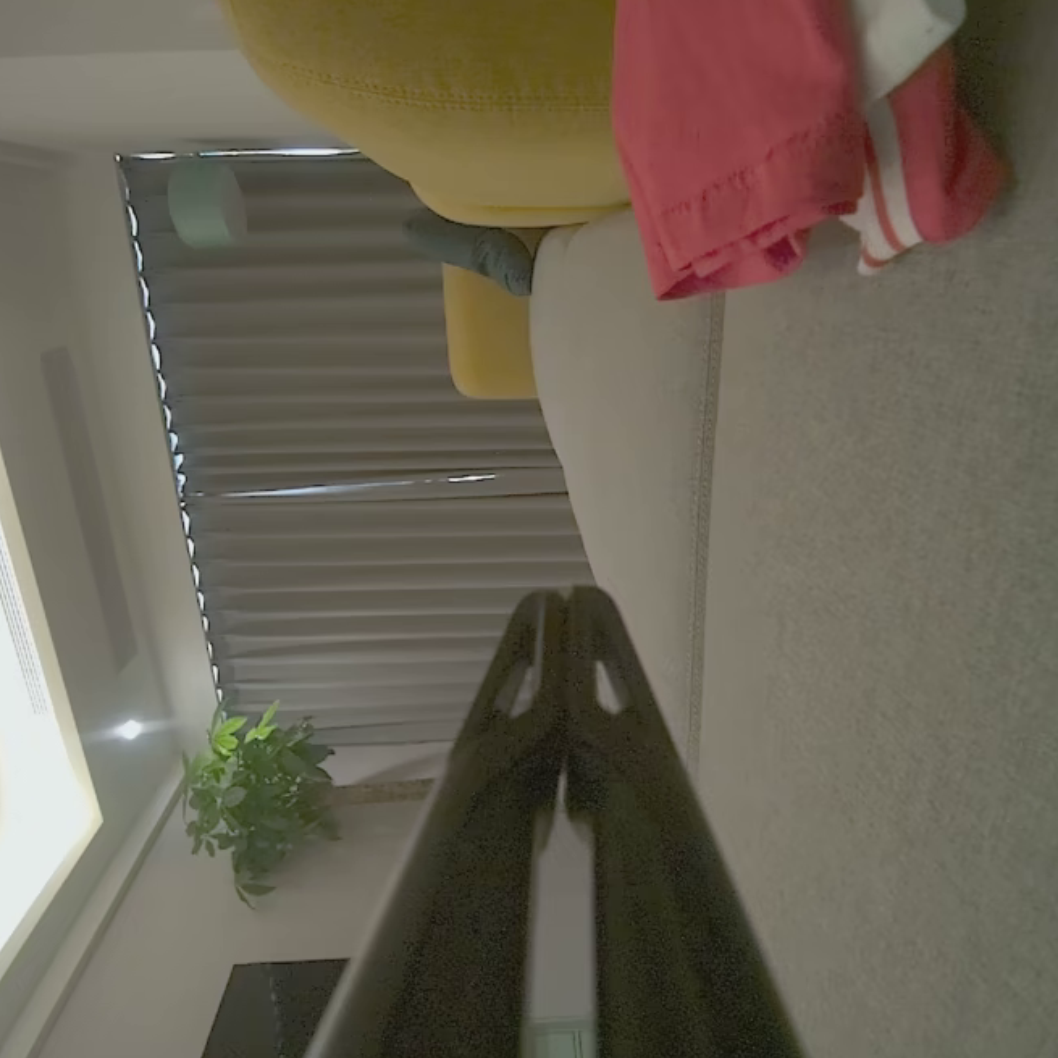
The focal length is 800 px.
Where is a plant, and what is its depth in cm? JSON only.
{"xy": [259, 782], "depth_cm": 365.2}
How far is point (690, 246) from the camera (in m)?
0.221
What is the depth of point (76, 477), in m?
3.528
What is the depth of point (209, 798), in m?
3.667
